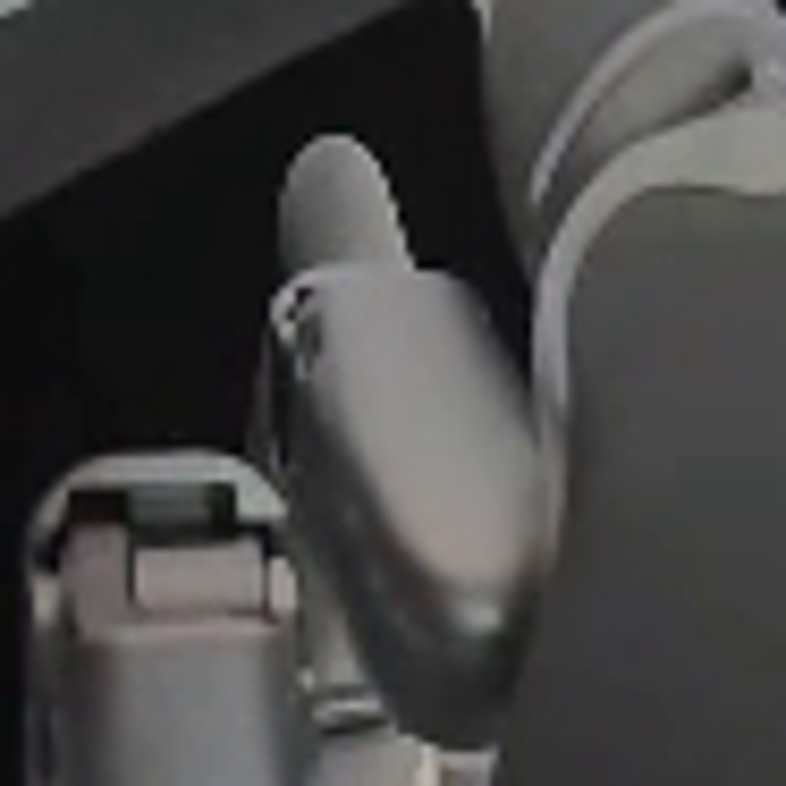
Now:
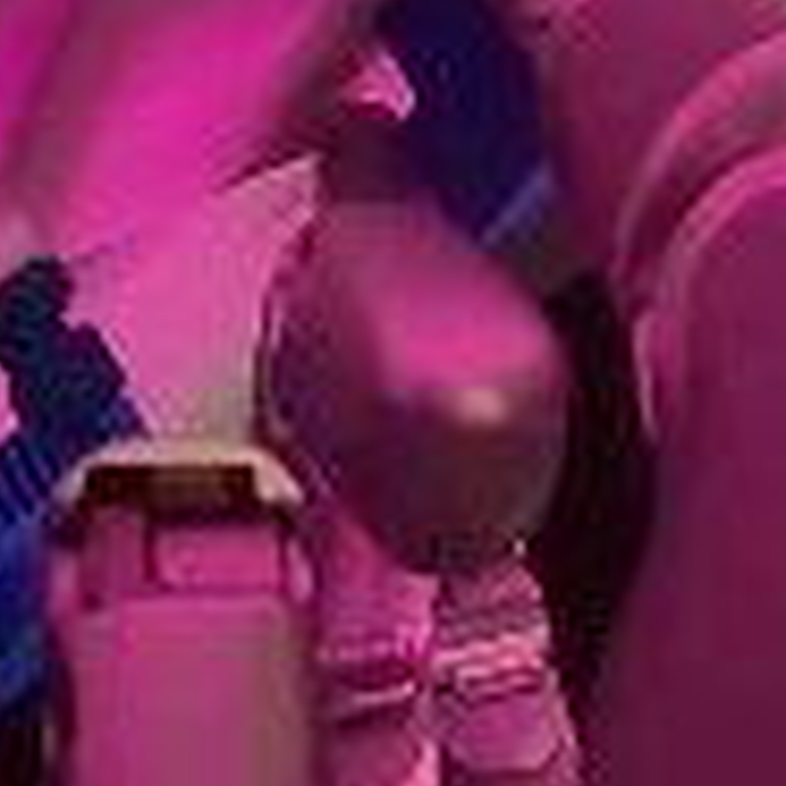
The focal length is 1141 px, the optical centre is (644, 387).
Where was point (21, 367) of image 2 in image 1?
out of view
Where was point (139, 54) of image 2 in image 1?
out of view
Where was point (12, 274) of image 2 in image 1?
out of view
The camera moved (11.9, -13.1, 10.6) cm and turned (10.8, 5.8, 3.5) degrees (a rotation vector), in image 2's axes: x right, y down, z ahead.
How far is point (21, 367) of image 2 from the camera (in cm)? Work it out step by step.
In image 1: out of view, so can't triangulate
Estimated depth ≈ 12.3 cm
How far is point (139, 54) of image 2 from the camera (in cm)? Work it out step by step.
In image 1: out of view, so can't triangulate
Estimated depth ≈ 9.6 cm
